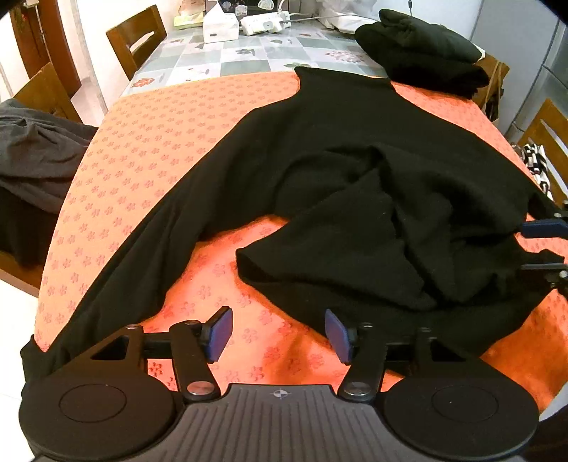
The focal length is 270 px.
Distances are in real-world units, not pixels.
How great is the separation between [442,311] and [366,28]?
66.1 cm

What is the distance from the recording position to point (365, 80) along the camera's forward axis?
396mm

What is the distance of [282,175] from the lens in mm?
243

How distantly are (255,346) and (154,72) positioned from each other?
1.798 ft

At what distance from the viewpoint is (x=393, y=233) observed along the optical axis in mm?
210

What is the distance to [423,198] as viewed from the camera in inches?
8.16

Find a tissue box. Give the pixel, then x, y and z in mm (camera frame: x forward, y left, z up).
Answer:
(219, 28), at (500, 160, 551)

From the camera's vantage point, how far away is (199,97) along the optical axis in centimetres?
34.8

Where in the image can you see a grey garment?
(32, 152)

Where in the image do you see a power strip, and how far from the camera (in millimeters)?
(263, 21), 540 millimeters

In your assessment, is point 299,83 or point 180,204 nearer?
point 180,204

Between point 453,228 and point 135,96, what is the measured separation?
0.507m

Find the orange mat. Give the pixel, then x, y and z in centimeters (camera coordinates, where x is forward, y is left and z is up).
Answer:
[141, 148], at (28.2, 17.5, 11.7)

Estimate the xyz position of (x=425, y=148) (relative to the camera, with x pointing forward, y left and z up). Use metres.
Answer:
(0.299, -0.192, 0.126)

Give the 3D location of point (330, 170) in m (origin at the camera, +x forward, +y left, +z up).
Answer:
(0.257, -0.049, 0.073)

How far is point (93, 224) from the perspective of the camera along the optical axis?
0.223 metres

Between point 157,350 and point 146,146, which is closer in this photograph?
point 157,350

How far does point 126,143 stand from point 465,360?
38.6 centimetres

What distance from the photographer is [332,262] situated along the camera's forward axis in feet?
0.639

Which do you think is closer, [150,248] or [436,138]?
[150,248]

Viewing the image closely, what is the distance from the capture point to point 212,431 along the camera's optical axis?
1.70 inches
